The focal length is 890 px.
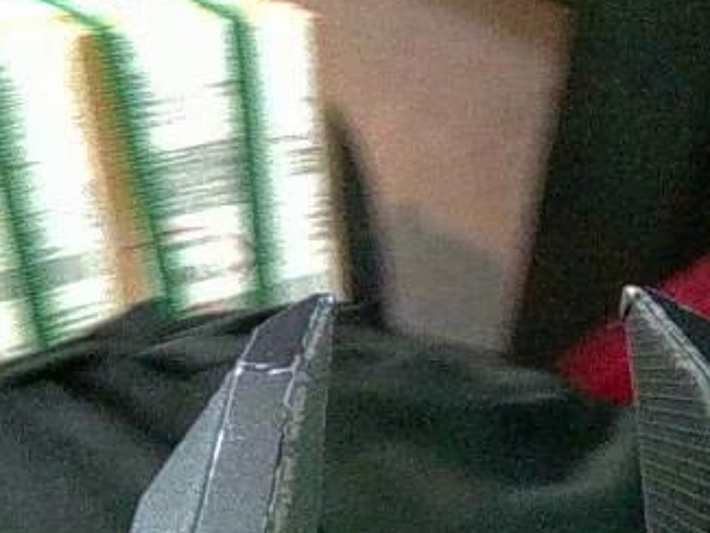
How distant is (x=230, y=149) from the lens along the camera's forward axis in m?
0.41

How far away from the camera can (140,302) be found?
15.71 inches

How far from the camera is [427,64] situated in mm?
612

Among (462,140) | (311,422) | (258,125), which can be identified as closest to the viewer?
(311,422)

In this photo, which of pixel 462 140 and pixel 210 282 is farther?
pixel 462 140

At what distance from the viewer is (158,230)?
39.6 centimetres

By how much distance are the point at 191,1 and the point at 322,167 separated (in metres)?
0.10

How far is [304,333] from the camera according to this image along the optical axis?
0.10 m

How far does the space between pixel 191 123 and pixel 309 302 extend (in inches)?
12.03

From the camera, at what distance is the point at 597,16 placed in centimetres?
40.9

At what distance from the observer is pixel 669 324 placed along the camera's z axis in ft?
0.31

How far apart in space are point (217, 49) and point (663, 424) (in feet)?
1.11

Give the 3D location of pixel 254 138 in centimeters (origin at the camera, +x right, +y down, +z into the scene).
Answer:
(-4.6, -5.9, 41.3)

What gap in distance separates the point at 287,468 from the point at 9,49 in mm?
326

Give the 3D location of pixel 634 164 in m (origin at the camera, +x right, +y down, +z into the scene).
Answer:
(0.130, -0.047, 0.410)

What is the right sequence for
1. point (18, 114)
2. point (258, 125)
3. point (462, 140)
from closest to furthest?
point (18, 114) < point (258, 125) < point (462, 140)

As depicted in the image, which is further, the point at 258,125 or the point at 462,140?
the point at 462,140

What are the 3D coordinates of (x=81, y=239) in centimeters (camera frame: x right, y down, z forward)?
(-11.4, -1.2, 37.9)

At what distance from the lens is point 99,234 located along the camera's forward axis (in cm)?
38.2

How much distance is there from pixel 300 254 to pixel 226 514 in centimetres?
36.4

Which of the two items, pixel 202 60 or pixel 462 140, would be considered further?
pixel 462 140

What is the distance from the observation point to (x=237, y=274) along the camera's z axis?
420 mm

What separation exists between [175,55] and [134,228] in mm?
78
